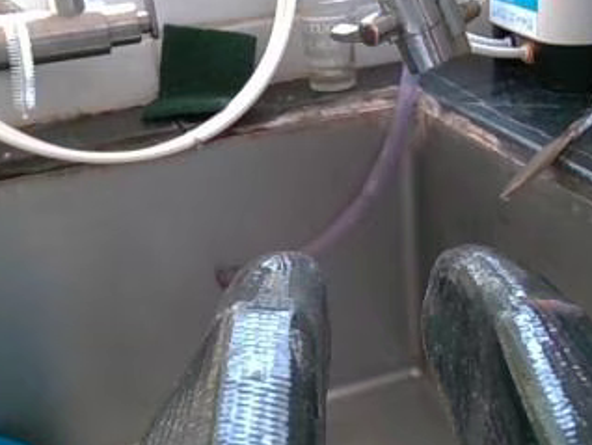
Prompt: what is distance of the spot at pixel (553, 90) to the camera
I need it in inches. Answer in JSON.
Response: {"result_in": 17.7}

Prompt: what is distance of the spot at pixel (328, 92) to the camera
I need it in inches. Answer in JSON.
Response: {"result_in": 20.0}

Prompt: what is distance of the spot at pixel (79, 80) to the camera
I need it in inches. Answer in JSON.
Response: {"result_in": 18.9}

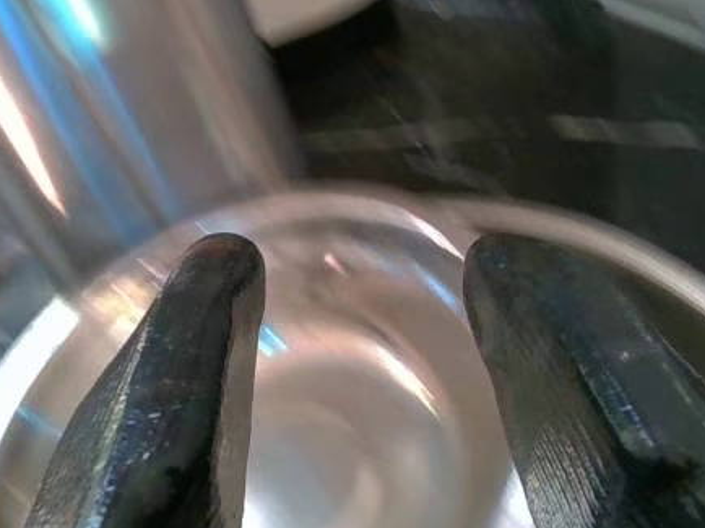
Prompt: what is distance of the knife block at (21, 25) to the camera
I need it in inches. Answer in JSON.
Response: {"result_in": 6.9}

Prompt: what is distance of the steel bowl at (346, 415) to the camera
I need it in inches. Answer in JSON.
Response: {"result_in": 7.0}

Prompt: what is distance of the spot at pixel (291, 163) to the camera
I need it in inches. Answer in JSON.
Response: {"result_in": 9.6}

